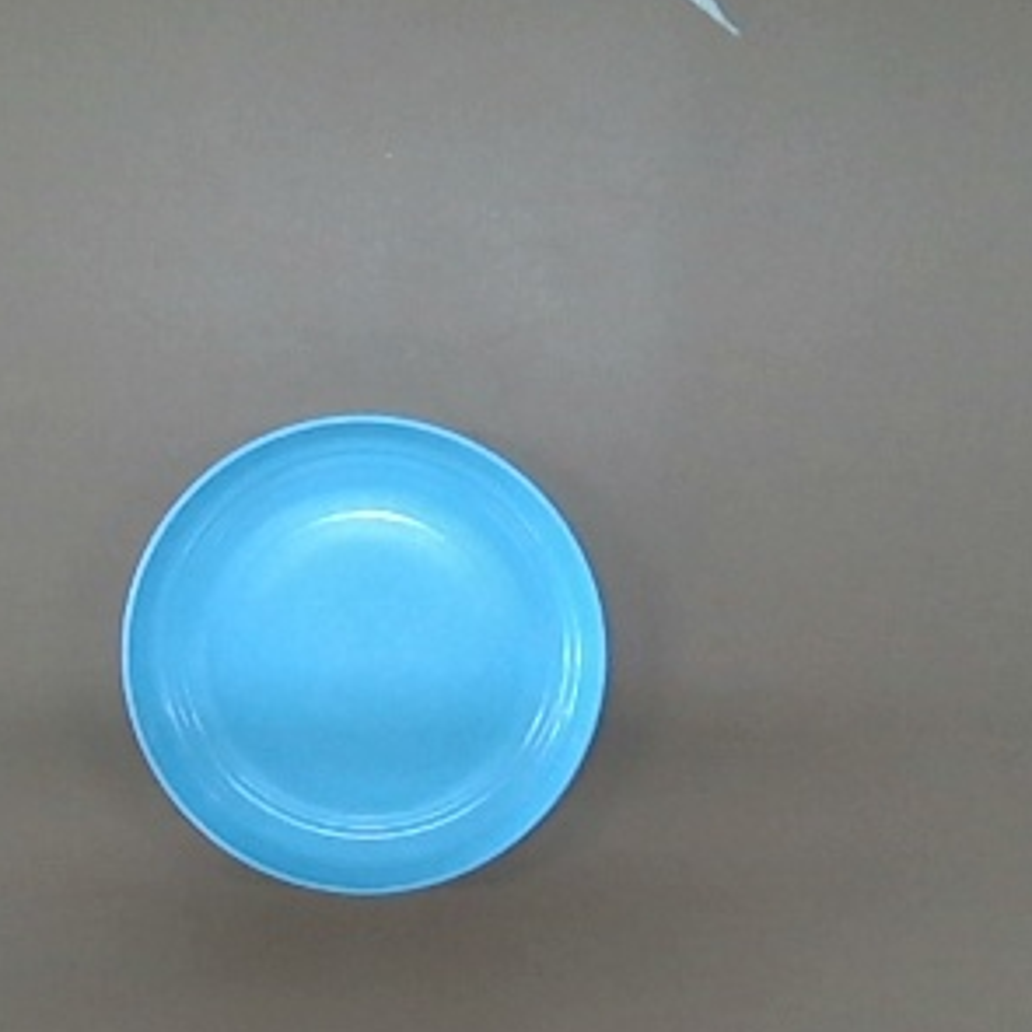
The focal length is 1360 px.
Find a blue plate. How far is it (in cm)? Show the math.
Position in the image: (362, 606)
Endpoints: (124, 655), (603, 655)
Span in the image = 603 − 124 = 479 px
Real span ≈ 19.5 cm
Distance = focal length × real span / span in the image = 1360 × 19.5 / 479 = 55.4 cm
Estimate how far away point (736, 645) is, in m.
0.57
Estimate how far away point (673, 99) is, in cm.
54.5
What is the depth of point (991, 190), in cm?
54.7
